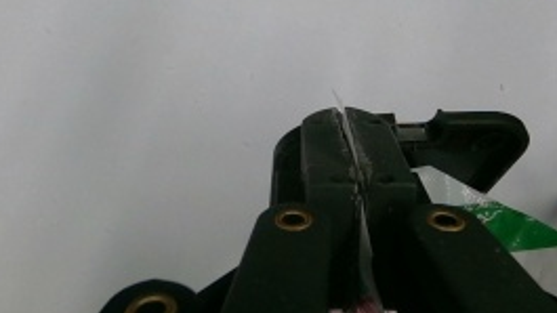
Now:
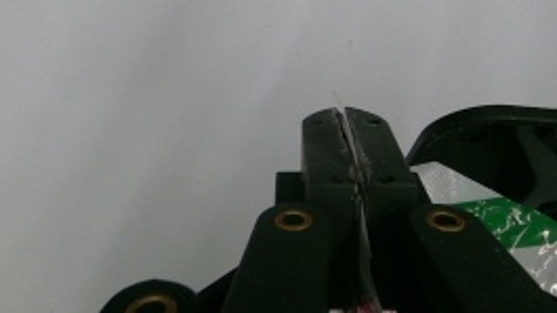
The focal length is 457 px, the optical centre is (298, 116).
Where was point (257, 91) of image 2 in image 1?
[167, 132]
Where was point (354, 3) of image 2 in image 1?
[255, 38]
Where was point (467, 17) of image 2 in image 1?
[363, 42]
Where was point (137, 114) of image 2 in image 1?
[44, 169]
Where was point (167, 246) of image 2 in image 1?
[83, 301]
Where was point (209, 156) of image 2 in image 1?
[122, 202]
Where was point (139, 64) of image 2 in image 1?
[44, 118]
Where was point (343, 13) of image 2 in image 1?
[246, 49]
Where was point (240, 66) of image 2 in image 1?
[148, 109]
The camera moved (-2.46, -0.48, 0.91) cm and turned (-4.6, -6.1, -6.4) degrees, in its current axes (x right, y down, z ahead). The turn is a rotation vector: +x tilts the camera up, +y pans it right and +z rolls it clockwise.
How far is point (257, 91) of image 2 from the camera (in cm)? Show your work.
In image 1: (167, 132)
Lens distortion: small
Corrected for the turn = (167, 132) rotated by (4.6, 6.1, 6.4) degrees = (219, 84)
Disparity in x = 219 − 257 = -38 px
Pixels from centre = 219 − 298 = -79 px
Depth = (focal length × move right − pixels from centre × move ahead) ÷ disparity = (457 × (-2.46) − (-79) × 0.91) ÷ (-38) = (-1124.22 − (-71.89)) ÷ (-38) = -1052.33 ÷ (-38) = 27.7 cm
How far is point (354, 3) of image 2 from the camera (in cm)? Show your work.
In image 1: (255, 38)
Lens distortion: small
Corrected for the turn = (255, 38) rotated by (4.6, 6.1, 6.4) degrees = (315, -2)
Disparity in x = 315 − 354 = -39 px
Pixels from centre = 315 − 298 = 17 px
Depth = (focal length × move right − pixels from centre × move ahead) ÷ disparity = (457 × (-2.46) − 17 × 0.91) ÷ (-39) = (-1124.22 − 15.47) ÷ (-39) = -1139.69 ÷ (-39) = 29.2 cm
